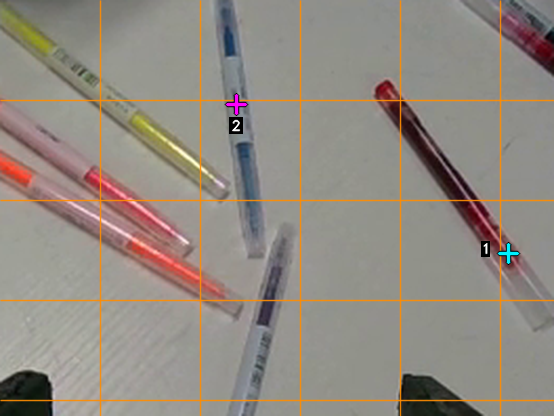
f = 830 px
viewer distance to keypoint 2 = 394 mm.
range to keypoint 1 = 394 mm.
